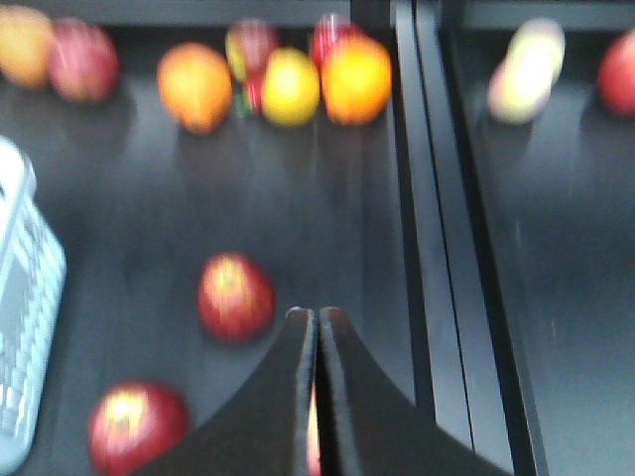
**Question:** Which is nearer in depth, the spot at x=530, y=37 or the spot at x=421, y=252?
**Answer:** The closer one is the spot at x=421, y=252.

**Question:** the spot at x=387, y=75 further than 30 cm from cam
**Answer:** Yes.

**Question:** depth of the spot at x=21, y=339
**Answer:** The camera is 40.6 cm from the spot at x=21, y=339.

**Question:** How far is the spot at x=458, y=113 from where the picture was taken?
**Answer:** Roughly 62.6 cm.

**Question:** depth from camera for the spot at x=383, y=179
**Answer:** 60.8 cm.

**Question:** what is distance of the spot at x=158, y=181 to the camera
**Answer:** Around 61.6 cm.

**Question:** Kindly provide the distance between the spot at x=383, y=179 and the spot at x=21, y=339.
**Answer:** They're about 40.9 cm apart.

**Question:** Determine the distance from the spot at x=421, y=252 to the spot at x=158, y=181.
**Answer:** About 34.3 cm.

